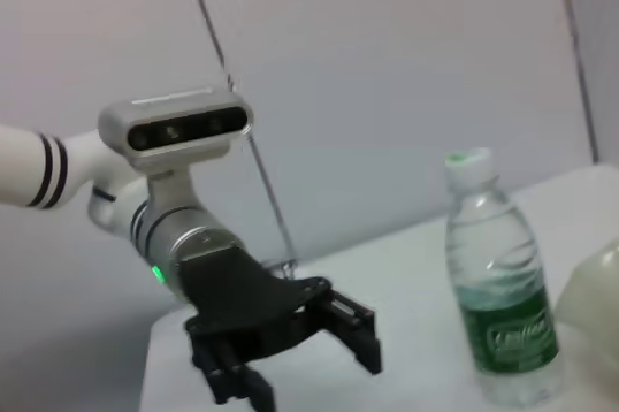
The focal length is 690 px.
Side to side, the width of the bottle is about 0.06 m.
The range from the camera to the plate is 0.50 m.
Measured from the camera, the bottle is 0.45 m away.
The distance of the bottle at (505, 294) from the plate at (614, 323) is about 0.11 m.
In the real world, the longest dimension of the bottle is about 0.18 m.
